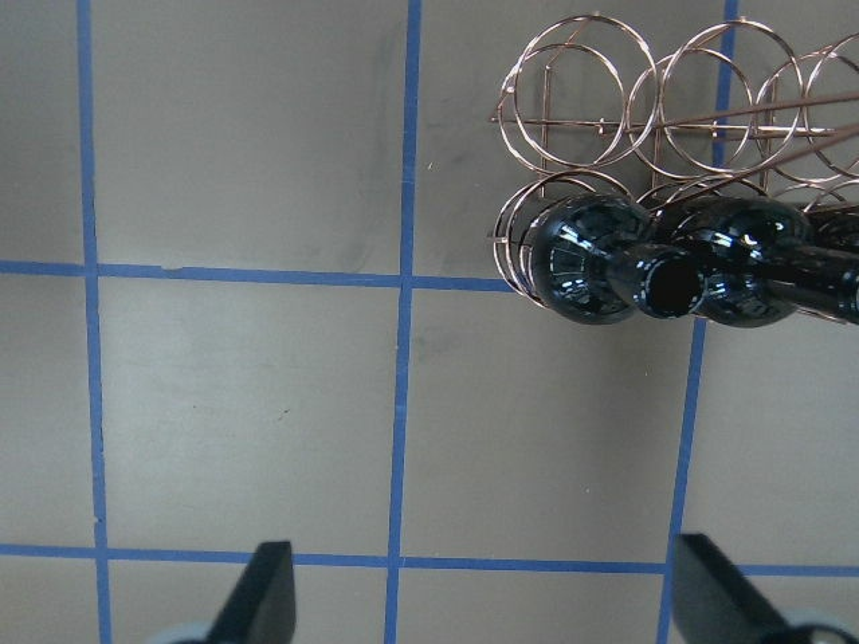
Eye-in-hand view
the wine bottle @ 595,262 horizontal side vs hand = right
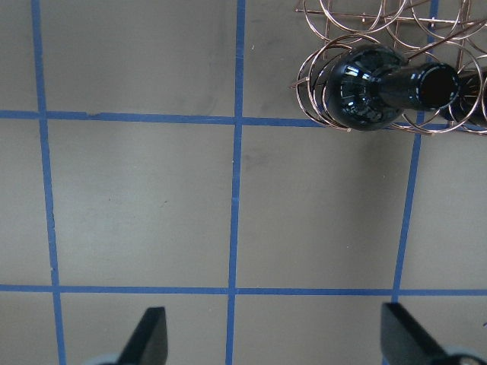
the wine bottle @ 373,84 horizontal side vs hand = right
